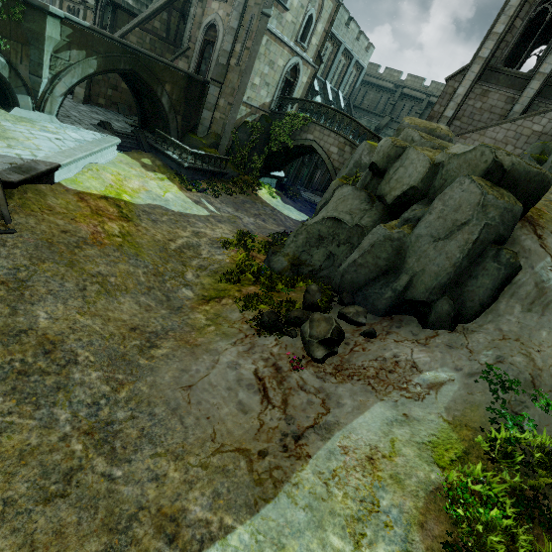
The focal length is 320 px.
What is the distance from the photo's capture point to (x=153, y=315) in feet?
29.9

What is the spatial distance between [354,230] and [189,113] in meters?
16.8

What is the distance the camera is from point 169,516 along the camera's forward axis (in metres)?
4.78

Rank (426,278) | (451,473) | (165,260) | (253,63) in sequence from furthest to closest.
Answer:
(253,63) > (165,260) > (426,278) > (451,473)

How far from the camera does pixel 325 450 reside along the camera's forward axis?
19.8 feet

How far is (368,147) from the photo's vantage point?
18.6m

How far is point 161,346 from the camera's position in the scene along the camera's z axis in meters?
8.01

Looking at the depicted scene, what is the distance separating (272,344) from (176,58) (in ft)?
81.7

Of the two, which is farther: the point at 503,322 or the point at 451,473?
the point at 503,322

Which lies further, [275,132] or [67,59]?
[275,132]

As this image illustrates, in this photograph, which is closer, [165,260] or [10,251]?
[10,251]

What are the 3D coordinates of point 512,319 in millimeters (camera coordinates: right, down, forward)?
(5713, 1047, 7967)

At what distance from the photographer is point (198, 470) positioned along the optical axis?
5.52 m

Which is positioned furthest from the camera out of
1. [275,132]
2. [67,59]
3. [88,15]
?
[88,15]

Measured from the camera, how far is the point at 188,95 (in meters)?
21.4

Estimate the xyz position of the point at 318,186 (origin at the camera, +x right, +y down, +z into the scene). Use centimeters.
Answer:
(543, -1163, 4130)

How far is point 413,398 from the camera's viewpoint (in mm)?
6863

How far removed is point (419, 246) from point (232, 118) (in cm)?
1868

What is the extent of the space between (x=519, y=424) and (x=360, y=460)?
3.20m

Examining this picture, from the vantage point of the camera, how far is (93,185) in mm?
13560

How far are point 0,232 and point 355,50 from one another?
36789mm

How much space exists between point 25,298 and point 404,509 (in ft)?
28.2

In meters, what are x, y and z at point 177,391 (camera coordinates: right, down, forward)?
(-2.18, 2.54, 6.93)
